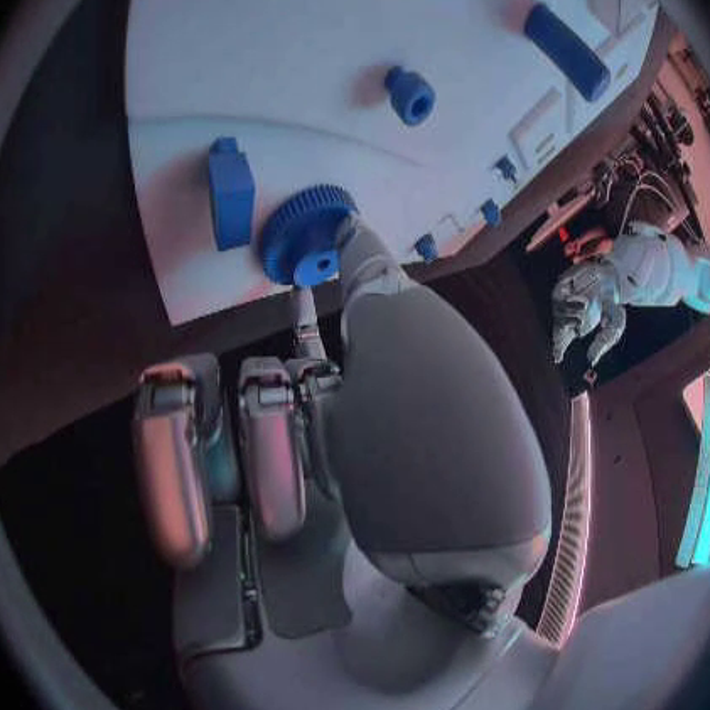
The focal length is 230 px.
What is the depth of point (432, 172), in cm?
13.8
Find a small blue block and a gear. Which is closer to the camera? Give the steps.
Small blue block: at (228, 191), depth ≈ 5.1 cm
Gear: at (311, 235), depth ≈ 10.9 cm
Compare the depths: 5.1 < 10.9
Answer: small blue block
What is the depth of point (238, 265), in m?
0.12
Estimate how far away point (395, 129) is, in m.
0.08
